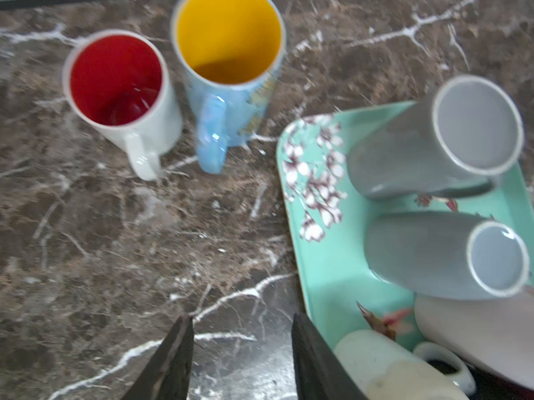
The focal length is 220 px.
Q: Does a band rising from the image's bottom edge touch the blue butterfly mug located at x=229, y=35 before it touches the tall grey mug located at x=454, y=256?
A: no
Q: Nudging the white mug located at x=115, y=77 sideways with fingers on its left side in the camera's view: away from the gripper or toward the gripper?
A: toward the gripper
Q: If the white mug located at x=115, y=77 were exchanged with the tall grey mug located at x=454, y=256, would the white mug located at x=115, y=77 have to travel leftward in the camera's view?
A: no
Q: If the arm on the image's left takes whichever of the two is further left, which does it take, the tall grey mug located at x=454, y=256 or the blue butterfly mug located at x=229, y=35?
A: the blue butterfly mug
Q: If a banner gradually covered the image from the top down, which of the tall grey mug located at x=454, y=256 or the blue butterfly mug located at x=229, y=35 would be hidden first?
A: the blue butterfly mug
